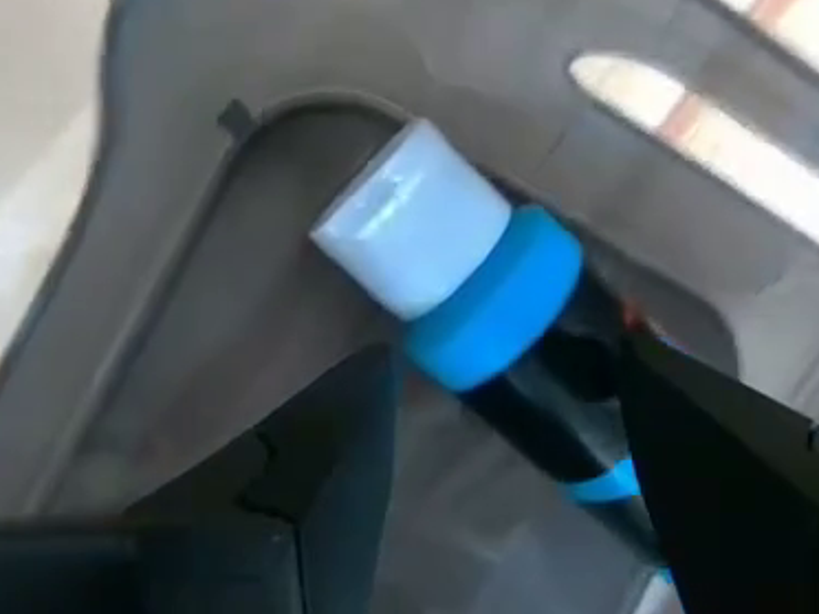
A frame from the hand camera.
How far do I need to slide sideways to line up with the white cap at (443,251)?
left: 0.012 m
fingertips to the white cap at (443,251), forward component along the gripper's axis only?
roughly 0.010 m
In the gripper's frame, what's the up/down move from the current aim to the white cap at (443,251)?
up: 0.014 m
